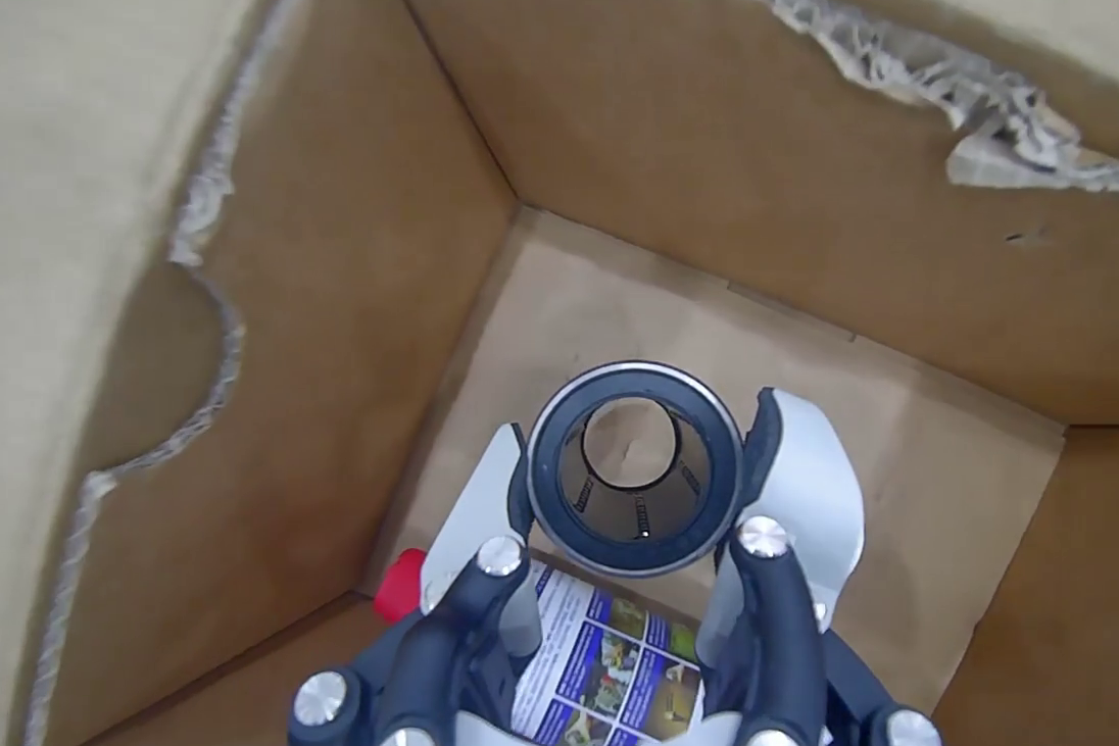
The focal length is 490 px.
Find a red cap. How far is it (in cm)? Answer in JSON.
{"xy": [399, 590], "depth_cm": 20.1}
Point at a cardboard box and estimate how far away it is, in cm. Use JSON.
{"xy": [508, 159], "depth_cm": 20.0}
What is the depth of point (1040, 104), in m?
0.083
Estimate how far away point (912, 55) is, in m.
0.086
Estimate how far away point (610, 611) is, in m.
0.198
